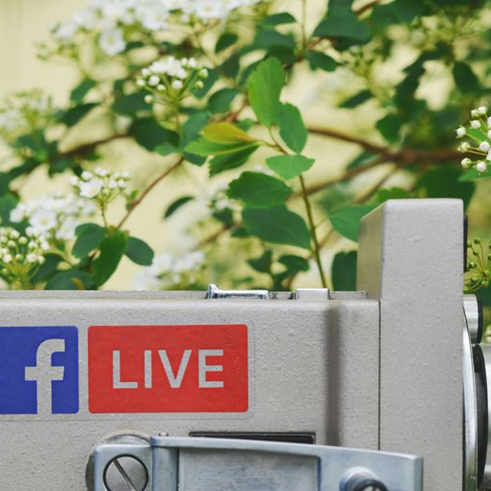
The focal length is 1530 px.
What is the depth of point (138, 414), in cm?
36.1
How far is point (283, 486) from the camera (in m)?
0.357
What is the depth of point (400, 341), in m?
0.359
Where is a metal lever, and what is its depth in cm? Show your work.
Pixel: (255, 481)
Edge pixels: (92, 475), (420, 488)
Span in the image = √((420 − 92)² + (488 − 475)²) = 328 px
True span ≈ 7.7 cm
Distance from the camera = focal length × true span ÷ span in the image = 1530 × 7.7 ÷ 328 = 35.9 cm
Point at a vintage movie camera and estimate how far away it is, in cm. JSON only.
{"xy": [248, 452], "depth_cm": 35.7}
